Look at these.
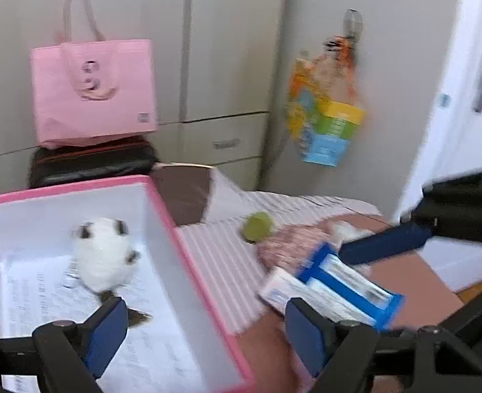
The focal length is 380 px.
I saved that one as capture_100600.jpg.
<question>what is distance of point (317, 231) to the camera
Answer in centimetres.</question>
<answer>About 47.8 cm</answer>
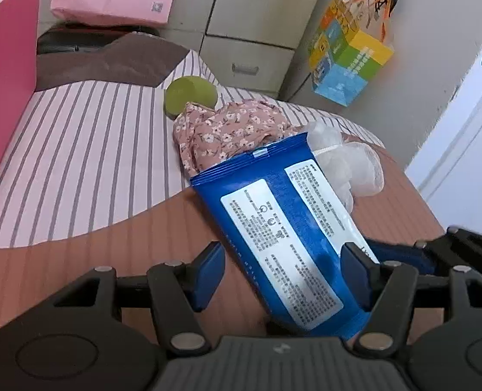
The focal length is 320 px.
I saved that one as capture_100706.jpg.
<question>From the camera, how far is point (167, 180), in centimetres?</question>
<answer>About 22.5 cm</answer>
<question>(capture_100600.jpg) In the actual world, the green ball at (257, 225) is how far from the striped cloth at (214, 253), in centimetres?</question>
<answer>About 7.0 cm</answer>
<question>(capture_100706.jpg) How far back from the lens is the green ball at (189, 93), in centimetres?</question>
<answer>About 26.3 cm</answer>
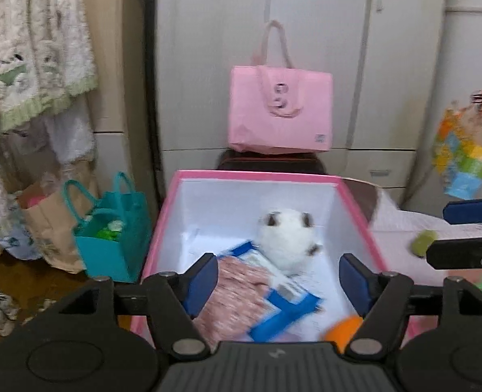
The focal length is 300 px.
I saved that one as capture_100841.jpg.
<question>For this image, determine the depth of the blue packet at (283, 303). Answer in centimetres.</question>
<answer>About 27.6 cm</answer>
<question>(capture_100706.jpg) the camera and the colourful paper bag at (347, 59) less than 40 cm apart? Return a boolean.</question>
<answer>False</answer>
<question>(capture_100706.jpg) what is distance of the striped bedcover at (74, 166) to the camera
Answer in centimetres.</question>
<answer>About 20.4 cm</answer>
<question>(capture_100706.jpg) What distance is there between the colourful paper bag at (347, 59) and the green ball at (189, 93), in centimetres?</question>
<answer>About 50.8 cm</answer>
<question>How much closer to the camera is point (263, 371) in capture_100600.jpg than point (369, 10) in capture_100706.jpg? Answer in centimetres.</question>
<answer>27.5 cm</answer>
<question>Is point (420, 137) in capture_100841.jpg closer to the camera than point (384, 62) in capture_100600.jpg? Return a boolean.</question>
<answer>False</answer>
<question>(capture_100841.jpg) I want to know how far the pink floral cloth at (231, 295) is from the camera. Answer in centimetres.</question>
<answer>About 24.5 cm</answer>
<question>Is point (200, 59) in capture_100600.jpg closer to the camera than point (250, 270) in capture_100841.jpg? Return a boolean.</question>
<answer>False</answer>
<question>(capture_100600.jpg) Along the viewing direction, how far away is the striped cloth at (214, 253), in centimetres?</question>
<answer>About 49.5 cm</answer>
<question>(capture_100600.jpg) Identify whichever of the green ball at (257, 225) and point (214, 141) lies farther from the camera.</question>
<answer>Point (214, 141)</answer>
